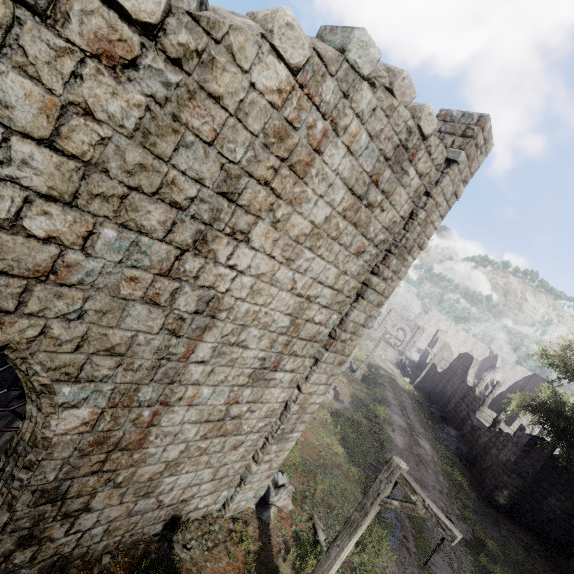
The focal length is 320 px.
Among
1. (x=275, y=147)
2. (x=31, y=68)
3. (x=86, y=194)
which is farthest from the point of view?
(x=275, y=147)

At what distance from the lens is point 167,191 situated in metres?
4.09

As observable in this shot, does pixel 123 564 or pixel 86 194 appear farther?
pixel 123 564

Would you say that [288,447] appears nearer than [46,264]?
No

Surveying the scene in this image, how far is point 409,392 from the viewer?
32423mm

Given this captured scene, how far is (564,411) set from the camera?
1531 cm

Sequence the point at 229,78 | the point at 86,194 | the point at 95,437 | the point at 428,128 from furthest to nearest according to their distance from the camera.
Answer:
the point at 428,128, the point at 95,437, the point at 229,78, the point at 86,194

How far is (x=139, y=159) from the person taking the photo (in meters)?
3.70

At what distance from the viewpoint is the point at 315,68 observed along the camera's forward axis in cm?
445

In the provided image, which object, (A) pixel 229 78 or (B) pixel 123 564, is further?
(B) pixel 123 564

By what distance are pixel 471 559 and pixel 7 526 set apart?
15.8 meters

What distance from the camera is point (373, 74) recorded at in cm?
532

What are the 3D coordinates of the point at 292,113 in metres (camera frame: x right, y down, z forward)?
(0.09, -2.55, 4.60)

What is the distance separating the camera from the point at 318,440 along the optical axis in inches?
588

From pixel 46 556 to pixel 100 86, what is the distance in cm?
770

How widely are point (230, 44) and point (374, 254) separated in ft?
18.1

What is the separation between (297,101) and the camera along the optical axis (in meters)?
4.54

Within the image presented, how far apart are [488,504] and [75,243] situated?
24.7 m

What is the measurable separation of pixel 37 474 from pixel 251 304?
4117mm

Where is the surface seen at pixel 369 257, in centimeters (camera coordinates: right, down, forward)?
(206, -75, 786)

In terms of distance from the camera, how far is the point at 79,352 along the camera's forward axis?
449 cm

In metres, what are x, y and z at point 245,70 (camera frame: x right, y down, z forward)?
(-0.51, -2.69, 3.89)

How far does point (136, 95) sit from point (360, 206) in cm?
455
